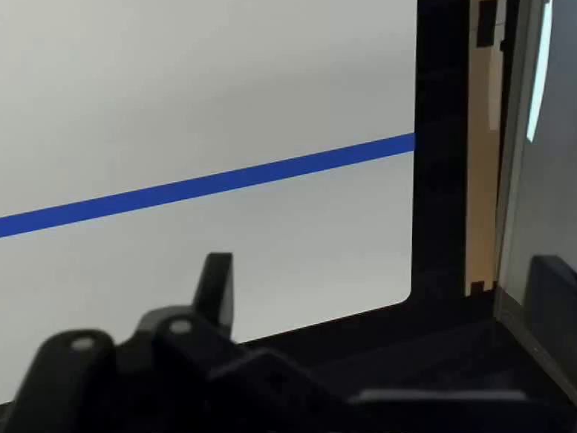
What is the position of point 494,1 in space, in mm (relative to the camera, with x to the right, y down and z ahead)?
(498, -521, 1329)

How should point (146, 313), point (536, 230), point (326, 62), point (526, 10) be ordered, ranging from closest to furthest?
point (326, 62) → point (146, 313) → point (526, 10) → point (536, 230)

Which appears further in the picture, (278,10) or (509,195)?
(509,195)

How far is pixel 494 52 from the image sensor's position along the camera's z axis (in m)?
1.399

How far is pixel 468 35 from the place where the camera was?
1353 millimetres

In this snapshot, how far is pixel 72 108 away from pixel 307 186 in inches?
10.71

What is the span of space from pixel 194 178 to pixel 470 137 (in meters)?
1.105

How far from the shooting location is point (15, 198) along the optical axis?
22.18 inches

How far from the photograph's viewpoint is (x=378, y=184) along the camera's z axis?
0.674m

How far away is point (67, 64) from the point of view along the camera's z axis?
0.509 m

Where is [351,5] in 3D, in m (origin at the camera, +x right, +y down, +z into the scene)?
(0.064, -0.214, 0.552)

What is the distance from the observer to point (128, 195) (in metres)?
0.596

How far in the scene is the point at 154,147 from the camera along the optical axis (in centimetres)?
57.4

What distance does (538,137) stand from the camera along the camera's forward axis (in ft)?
4.873

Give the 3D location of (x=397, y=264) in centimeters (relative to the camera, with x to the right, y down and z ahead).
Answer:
(14.9, 6.6, 74.9)

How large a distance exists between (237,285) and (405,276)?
0.784 feet

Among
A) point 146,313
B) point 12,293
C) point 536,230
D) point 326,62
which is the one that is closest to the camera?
point 326,62

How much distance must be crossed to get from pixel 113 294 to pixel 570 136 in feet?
4.001

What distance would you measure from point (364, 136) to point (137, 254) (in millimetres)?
299

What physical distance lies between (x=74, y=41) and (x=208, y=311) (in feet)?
1.498

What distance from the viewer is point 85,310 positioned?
0.656 meters

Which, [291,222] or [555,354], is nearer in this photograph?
[555,354]

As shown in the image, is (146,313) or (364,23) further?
(146,313)
